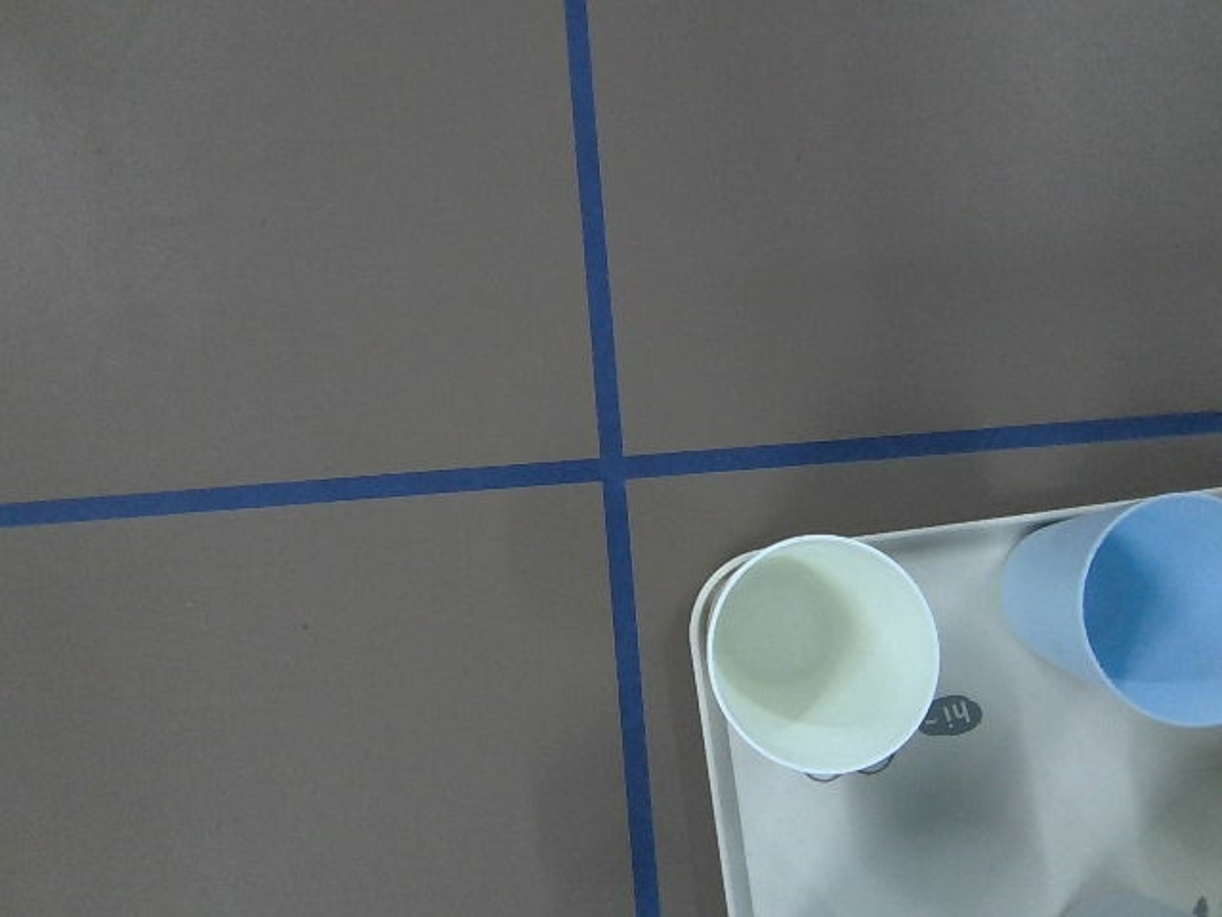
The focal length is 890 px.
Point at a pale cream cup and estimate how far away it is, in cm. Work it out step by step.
Pixel: (820, 650)
Endpoints: (741, 571), (908, 739)
Size in pixels = √((908 − 741)² + (739 − 571)²) = 237 px
Real size ≈ 9.5 cm
Distance from the camera = focal length × real size ÷ size in pixels = 890 × 9.5 ÷ 237 = 35.7 cm
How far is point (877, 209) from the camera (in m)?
0.393
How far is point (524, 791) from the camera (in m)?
0.366
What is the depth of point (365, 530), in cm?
37.5
